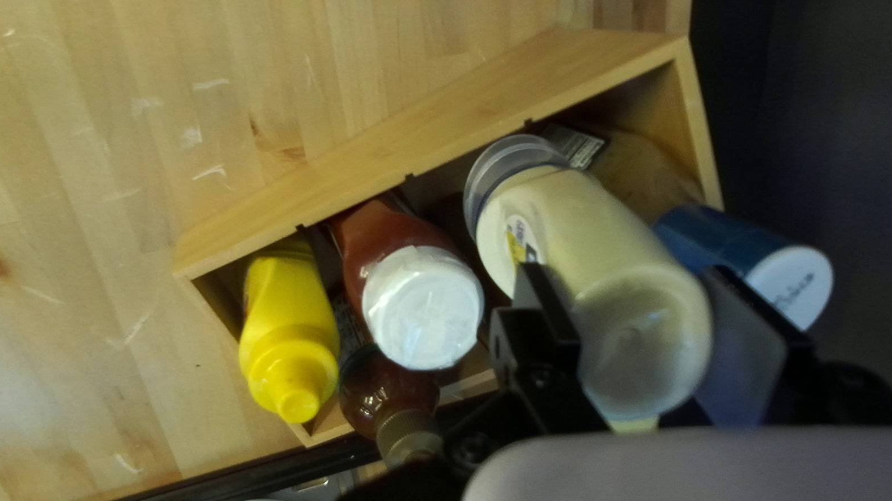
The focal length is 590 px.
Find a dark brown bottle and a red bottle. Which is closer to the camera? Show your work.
Dark brown bottle: at (385, 390), depth ≈ 30.5 cm
Red bottle: at (389, 242), depth ≈ 26.8 cm
Compare the depths: 26.8 < 30.5
Answer: red bottle
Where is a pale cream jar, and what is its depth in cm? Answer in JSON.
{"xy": [598, 271], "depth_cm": 14.5}
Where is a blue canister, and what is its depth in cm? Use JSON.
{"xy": [717, 242], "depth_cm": 22.7}
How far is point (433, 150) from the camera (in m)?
0.292
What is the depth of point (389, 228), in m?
0.274
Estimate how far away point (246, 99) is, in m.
0.347
